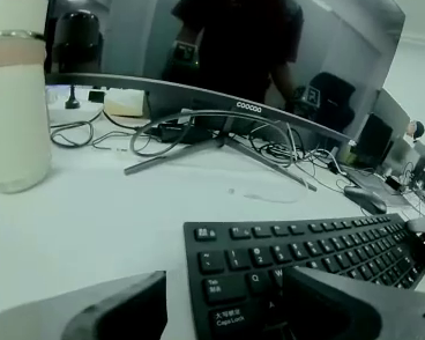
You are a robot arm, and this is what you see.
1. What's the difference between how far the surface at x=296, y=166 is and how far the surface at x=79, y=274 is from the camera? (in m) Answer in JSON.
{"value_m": 0.308}
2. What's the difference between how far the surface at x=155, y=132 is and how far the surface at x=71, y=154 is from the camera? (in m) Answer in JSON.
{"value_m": 0.127}
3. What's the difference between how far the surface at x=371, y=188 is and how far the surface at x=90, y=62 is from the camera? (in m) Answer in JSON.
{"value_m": 0.205}
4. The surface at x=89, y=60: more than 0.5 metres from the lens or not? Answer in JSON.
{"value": false}
